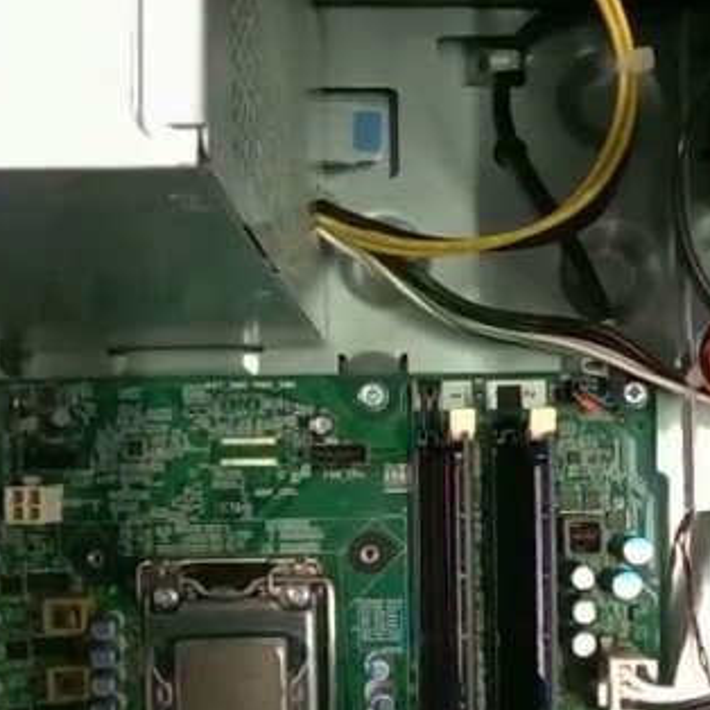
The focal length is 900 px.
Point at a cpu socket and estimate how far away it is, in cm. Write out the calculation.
Location: (240, 629)
Edge pixels: (148, 689), (326, 689)
Size in pixels = 326 − 148 = 178 px
Physical size ≈ 4.8 cm
Distance = focal length × physical size ÷ size in pixels = 900 × 4.8 ÷ 178 = 24.3 cm
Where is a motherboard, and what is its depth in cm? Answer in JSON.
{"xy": [168, 652], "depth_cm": 23.9}
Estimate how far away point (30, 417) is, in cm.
23.7
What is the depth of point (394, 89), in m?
0.259
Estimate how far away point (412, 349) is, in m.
0.257
